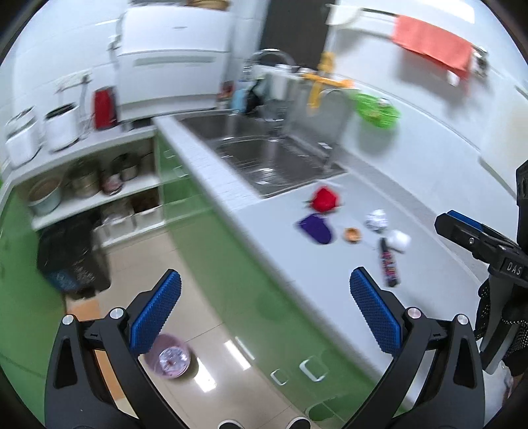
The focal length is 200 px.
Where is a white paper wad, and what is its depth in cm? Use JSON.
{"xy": [399, 240], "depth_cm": 39.9}
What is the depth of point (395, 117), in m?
0.487
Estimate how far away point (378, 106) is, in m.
0.539
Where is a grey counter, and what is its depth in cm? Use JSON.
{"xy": [297, 264], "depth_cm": 34.6}
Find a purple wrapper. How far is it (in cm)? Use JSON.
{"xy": [315, 228], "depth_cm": 41.5}
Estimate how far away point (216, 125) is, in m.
1.014
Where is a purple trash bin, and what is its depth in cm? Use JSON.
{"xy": [172, 357], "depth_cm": 71.3}
